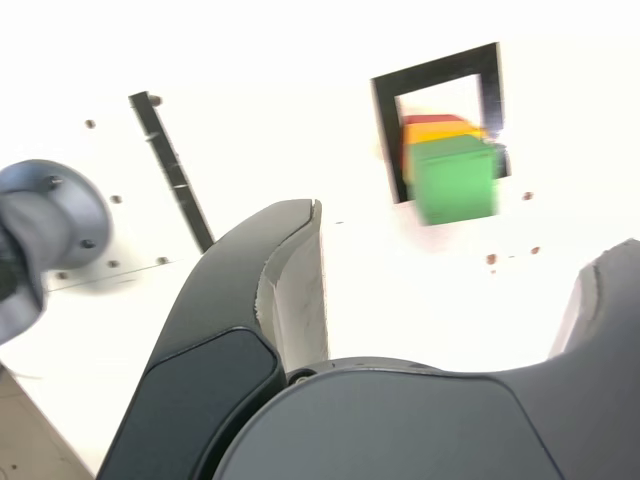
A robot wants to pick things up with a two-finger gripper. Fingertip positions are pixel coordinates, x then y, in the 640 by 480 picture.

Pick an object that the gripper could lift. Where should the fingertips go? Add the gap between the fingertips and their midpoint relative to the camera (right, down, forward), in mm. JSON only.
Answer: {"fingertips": [[441, 112], [452, 226]], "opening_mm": 72, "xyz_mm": [78, -41, 236]}

